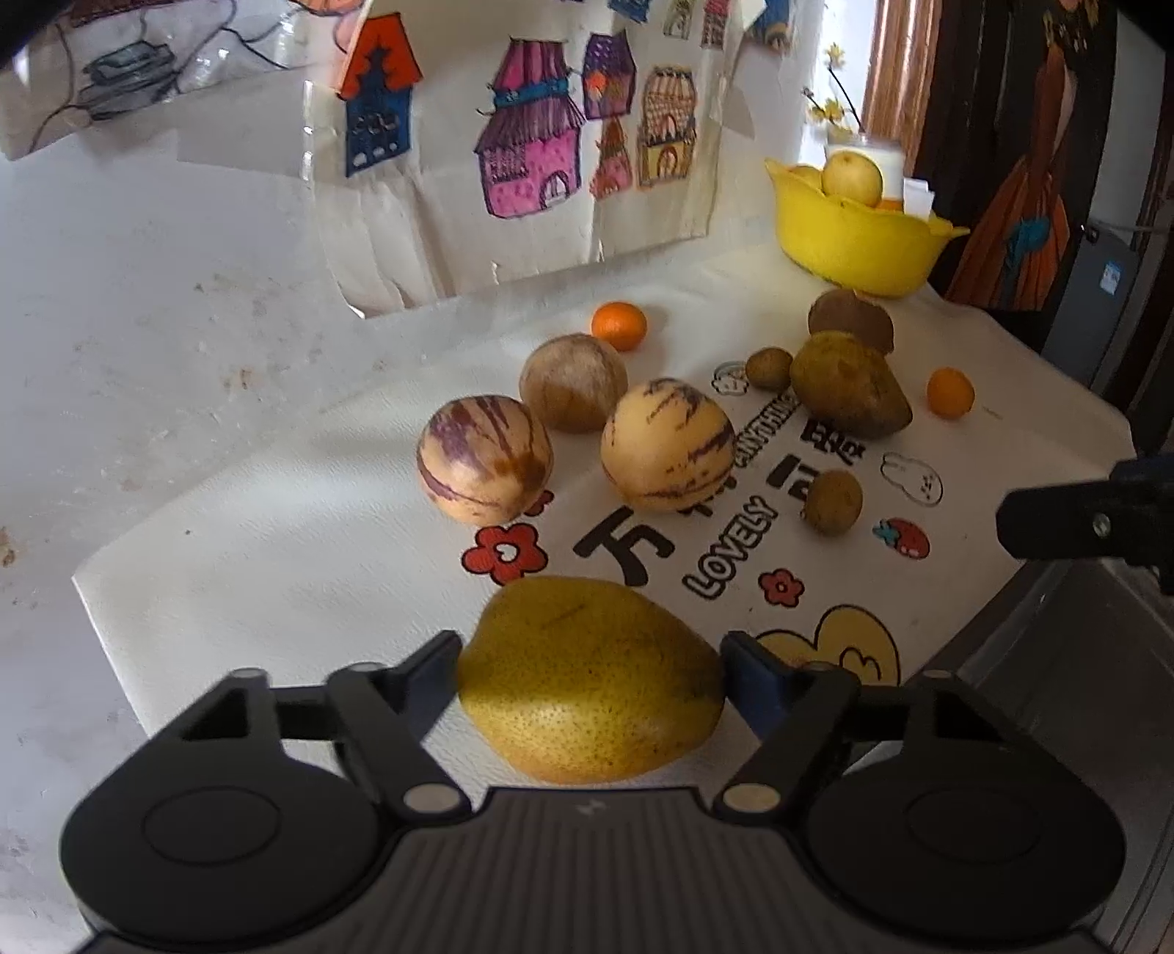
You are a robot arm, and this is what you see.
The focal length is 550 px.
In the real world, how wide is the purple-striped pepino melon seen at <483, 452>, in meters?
0.047
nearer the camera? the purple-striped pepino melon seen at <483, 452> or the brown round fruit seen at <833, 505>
purple-striped pepino melon
